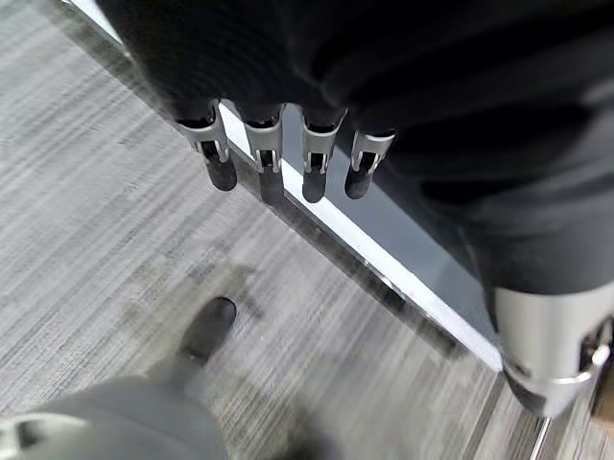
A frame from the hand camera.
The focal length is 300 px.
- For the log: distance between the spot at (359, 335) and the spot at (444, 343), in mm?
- 199 mm
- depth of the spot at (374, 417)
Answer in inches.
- 23.1 in
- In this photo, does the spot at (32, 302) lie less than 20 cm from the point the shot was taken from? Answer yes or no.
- no
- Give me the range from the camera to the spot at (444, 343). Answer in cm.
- 64.8 cm
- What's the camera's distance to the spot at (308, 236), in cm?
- 59.0 cm
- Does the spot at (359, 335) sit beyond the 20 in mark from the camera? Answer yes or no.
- yes
